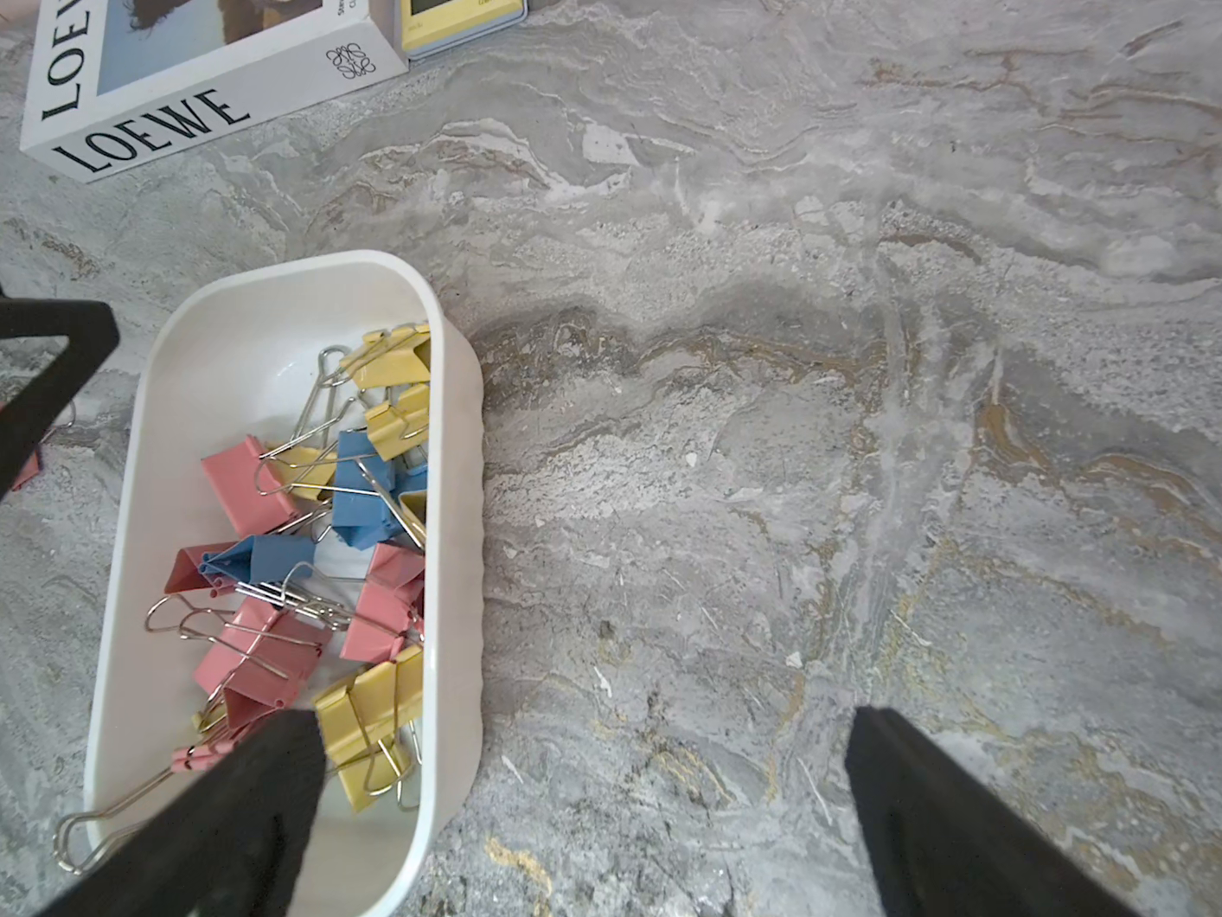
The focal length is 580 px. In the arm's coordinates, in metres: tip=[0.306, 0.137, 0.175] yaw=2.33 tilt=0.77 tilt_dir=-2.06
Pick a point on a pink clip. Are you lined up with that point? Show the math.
Pink clip: at (256, 510)
Where the gripper would land if it went straight down: (704, 639)
Gap right in the picture: about -0.212 m
Gap up in the picture: about 0.051 m
Picture right, in the arm's axes = (cos(yaw), sin(yaw)) = (cos(2.33), sin(2.33)) = (-0.688, 0.725)
Picture up, in the arm's axes = (-sin(yaw), cos(yaw)) = (-0.725, -0.688)
Move = gap right * picture right + gap up * picture up = -0.212 * (-0.688, 0.725) + 0.051 * (-0.725, -0.688) = (0.109, -0.189) m
Goal = tip + move = (0.306, 0.137) + (0.109, -0.189) = (0.415, -0.052) m
Length of the move = sqrt(0.109^2 + (-0.189)^2) = 0.218 m
Lined up (within 0.02 m)? 0.218 >= 0.02, so no
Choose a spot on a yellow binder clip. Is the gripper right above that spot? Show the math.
Yellow binder clip: at (366, 705)
Where the gripper would land if it went straight down: (704, 639)
Gap right in the picture: about -0.148 m
Gap up in the picture: about -0.029 m
Picture right, in the arm's axes = (cos(yaw), sin(yaw)) = (cos(2.33), sin(2.33)) = (-0.688, 0.725)
Picture up, in the arm's axes = (-sin(yaw), cos(yaw)) = (-0.725, -0.688)
Move = gap right * picture right + gap up * picture up = -0.148 * (-0.688, 0.725) + (-0.029) * (-0.725, -0.688) = (0.123, -0.087) m
Goal = tip + move = (0.306, 0.137) + (0.123, -0.087) = (0.429, 0.050) m
Length of the move = sqrt(0.123^2 + (-0.087)^2) = 0.151 m
Lined up (within 0.02 m)? 0.151 >= 0.02, so no
